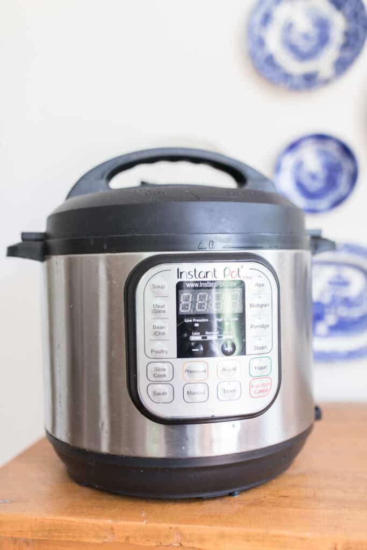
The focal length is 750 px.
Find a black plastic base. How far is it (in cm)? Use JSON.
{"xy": [178, 470], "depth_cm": 69.6}
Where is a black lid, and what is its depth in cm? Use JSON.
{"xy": [173, 211], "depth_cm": 68.7}
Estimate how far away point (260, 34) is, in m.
1.03
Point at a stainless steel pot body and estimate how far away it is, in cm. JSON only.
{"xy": [102, 364], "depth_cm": 70.7}
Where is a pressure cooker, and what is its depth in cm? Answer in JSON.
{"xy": [175, 329], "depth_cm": 68.8}
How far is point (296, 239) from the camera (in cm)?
74.5
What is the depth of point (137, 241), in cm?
69.0
